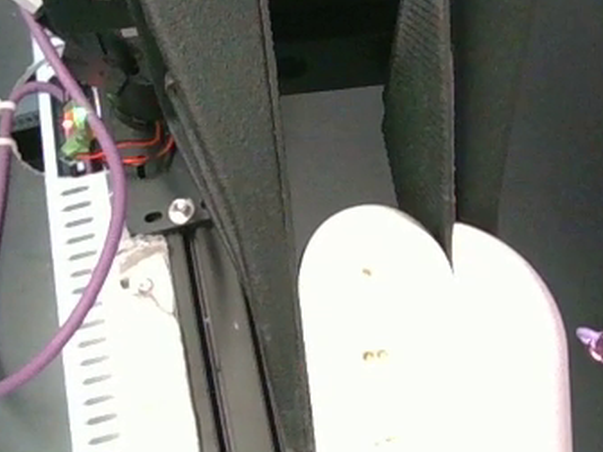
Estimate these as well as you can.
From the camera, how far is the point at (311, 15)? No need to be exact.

14 cm.

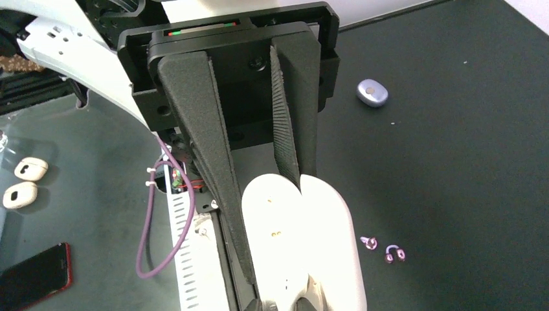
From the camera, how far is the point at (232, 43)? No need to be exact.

11 cm.

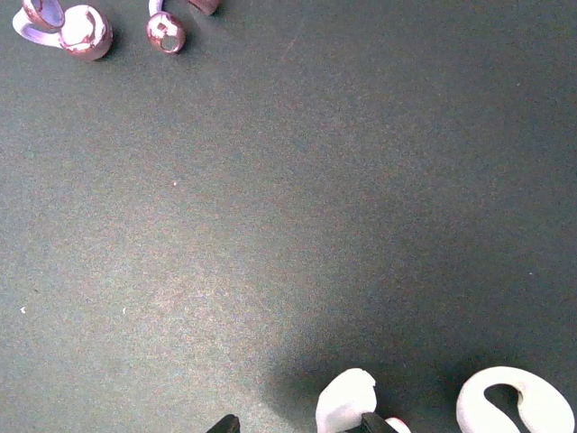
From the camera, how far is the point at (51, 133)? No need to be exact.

14 cm.

